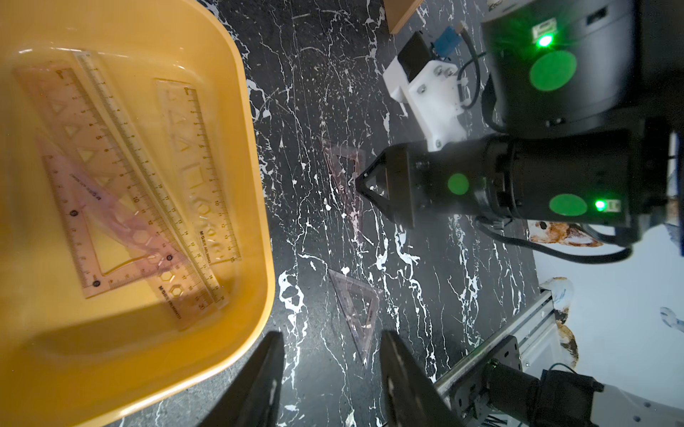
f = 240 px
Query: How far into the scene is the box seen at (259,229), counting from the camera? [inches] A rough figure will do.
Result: 7
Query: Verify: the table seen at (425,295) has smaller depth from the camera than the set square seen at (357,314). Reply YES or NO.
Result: NO
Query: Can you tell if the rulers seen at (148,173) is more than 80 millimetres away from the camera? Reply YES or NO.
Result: YES
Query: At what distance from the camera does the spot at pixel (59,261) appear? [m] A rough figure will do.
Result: 0.17
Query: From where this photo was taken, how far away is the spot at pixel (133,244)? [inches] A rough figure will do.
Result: 7
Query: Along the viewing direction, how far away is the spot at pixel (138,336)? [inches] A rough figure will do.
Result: 7
